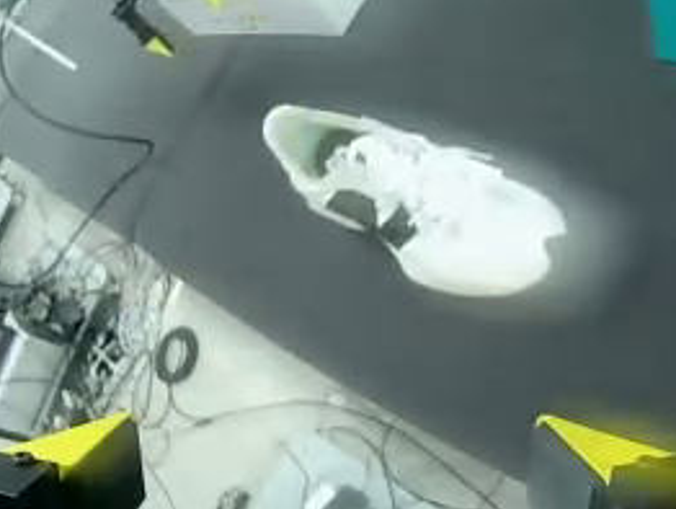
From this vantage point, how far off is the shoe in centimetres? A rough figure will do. 40
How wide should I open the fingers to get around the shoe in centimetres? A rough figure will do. 9
